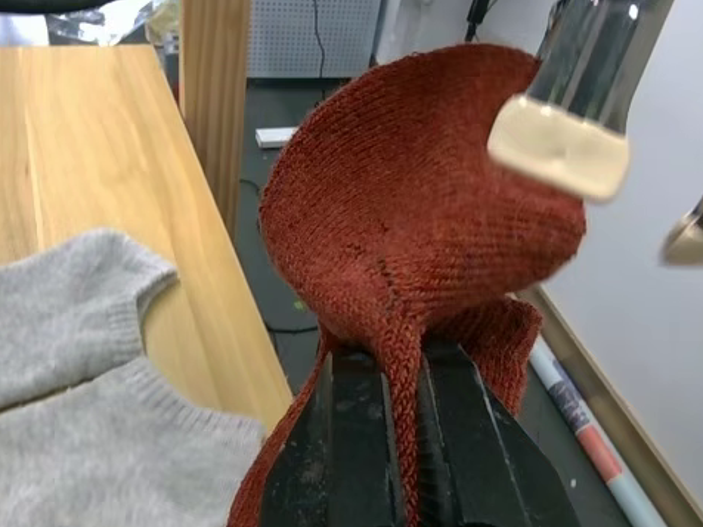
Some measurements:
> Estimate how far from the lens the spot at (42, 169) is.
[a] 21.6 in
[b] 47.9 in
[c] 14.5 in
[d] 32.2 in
c
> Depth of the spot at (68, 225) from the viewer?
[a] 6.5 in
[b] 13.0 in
b
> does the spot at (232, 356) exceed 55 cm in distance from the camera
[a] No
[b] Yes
a
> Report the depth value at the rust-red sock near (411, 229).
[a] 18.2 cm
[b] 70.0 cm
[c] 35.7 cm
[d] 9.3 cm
d
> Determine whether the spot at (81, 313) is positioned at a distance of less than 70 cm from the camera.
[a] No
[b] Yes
b
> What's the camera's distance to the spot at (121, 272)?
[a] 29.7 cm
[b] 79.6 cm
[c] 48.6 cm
a
